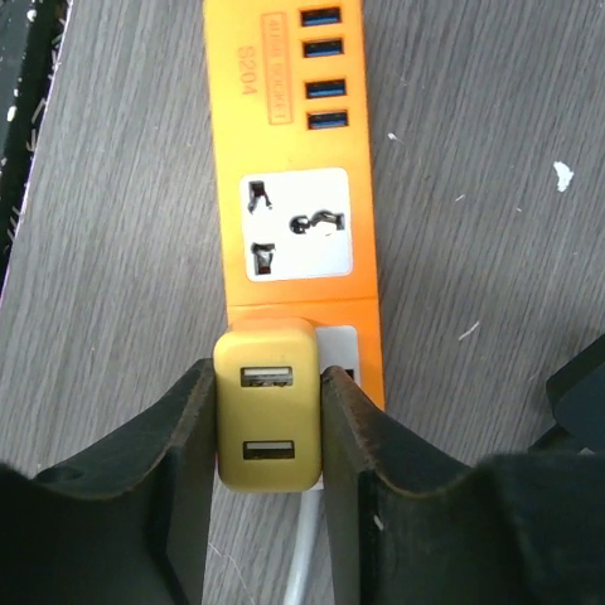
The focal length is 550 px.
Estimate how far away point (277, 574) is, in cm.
21.4
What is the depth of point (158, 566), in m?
0.068
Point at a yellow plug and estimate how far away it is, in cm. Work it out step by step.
Position in the image: (267, 349)
Endpoints: (264, 321), (271, 491)
Size in the image = sqrt((271 - 264)**2 + (491 - 321)**2) = 170 px
Actual size ~ 4.1 cm
Depth = focal length * actual size / size in the image = 550 * 4.1 / 170 = 13.3 cm
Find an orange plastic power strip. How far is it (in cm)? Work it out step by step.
Position in the image: (286, 63)
Endpoints: (219, 208), (371, 199)
Size in the image = sqrt((371 - 219)**2 + (208 - 199)**2) = 152 px
Actual size ~ 4.8 cm
Depth = focal length * actual size / size in the image = 550 * 4.8 / 152 = 17.4 cm
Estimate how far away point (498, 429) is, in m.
0.204
